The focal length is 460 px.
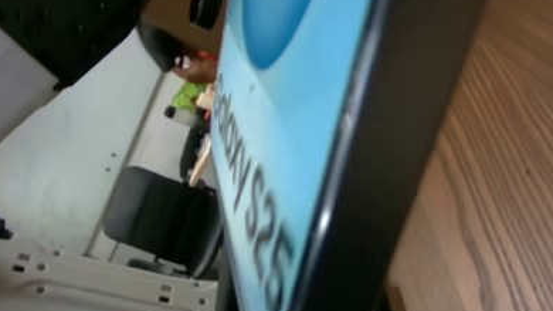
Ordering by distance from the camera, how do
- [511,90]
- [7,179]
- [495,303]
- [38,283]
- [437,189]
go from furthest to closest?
[7,179]
[437,189]
[511,90]
[495,303]
[38,283]

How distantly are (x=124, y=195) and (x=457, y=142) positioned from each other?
2822 millimetres

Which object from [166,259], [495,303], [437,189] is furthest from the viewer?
[166,259]

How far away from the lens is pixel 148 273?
0.36 metres

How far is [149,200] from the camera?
2.93 metres

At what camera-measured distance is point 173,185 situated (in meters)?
2.88

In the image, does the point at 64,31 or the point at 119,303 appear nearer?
the point at 64,31

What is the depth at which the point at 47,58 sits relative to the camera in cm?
21.1

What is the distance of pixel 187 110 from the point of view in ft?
8.25

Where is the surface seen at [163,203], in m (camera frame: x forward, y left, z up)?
(2.883, 0.707, -0.305)

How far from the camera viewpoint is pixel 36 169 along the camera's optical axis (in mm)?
3146

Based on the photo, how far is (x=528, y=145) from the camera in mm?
391

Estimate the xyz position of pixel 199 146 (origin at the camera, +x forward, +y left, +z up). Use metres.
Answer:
(2.499, 0.417, 0.044)

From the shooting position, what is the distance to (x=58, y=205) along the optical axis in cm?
327.6

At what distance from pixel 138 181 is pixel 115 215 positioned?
0.27 metres

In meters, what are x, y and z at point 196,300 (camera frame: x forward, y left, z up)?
(0.352, 0.062, -0.112)

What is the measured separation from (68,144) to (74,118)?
0.637ft

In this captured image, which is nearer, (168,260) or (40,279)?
(40,279)

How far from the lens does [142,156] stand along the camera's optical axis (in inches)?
125.32

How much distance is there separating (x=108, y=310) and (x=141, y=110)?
9.323ft

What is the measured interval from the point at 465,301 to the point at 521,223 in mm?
81

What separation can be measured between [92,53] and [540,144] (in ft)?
1.14

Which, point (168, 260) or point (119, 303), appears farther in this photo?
point (168, 260)
